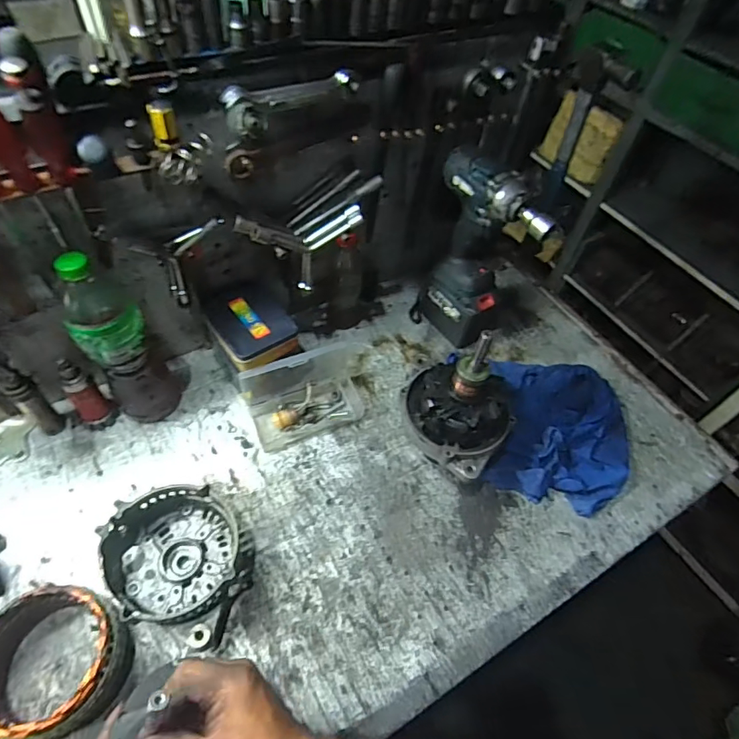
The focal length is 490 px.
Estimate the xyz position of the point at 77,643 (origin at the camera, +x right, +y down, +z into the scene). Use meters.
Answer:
(-0.324, 0.304, 0.540)

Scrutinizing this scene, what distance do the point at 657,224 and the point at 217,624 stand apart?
5.390ft

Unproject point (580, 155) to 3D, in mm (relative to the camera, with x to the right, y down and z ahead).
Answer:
(630, -639, 1454)

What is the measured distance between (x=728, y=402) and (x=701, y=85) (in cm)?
71.3

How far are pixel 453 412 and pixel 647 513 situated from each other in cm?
34.9

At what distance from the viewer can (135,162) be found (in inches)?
19.17

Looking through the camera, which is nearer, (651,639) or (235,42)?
(235,42)

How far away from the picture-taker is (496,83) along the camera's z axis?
0.653 metres

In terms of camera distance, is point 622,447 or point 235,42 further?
point 622,447

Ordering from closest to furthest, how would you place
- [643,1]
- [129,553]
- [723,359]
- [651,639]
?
[129,553]
[643,1]
[723,359]
[651,639]

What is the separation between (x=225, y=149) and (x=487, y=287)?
1.410ft

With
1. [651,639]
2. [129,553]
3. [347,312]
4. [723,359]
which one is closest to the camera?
[129,553]

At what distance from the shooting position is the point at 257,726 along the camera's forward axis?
362 mm

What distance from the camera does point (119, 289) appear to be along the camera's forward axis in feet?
2.003

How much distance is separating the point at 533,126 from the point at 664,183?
3.177ft

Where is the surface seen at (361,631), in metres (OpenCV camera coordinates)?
(-0.010, 0.307, 0.570)

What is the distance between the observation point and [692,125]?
110.9 cm

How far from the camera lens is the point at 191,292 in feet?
2.258

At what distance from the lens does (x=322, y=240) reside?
62.0cm

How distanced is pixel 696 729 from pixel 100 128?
6.751 feet

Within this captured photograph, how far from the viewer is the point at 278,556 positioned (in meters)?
0.610

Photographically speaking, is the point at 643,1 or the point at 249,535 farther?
the point at 643,1

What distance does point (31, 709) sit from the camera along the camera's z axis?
0.506 m
